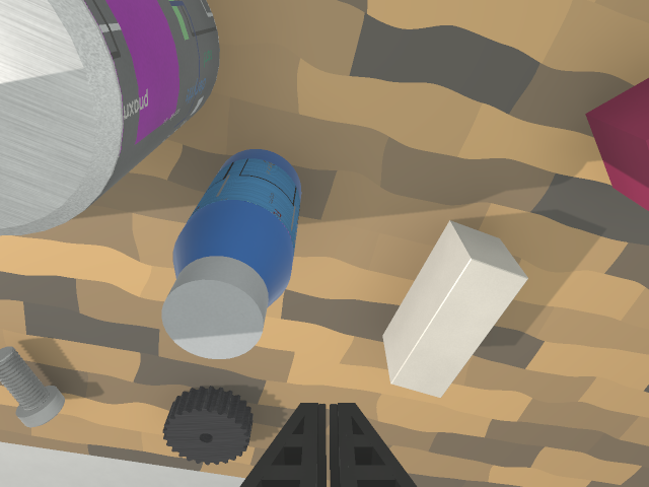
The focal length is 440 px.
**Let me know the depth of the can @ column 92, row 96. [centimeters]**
About 9 cm.

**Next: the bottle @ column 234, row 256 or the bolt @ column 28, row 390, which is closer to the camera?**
The bottle is nearer the lens.

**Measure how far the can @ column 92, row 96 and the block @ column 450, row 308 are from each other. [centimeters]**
Around 17 cm.

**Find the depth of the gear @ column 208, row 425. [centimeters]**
Roughly 28 cm.

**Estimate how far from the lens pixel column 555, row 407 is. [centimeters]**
It's about 29 cm away.

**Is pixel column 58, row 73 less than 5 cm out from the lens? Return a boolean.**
false

